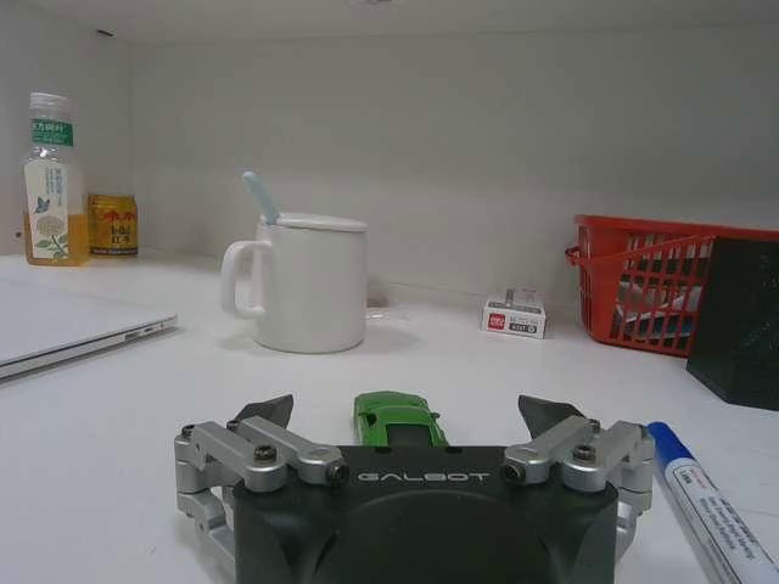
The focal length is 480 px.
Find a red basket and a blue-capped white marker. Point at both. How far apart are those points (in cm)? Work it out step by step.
Red basket: at (642, 268), depth ≈ 41.0 cm
Blue-capped white marker: at (737, 556), depth ≈ 15.5 cm
Offset in the image plane ≈ 15.3 cm
Depth offset = 41.0 - 15.5 = 25.5 cm
Distance = √(offset in the image plane² + depth offset²) = √(15.3² + 25.5²) = 29.7 cm
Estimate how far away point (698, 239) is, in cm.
37.8
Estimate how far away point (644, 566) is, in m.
0.162
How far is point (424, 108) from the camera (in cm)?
61.9
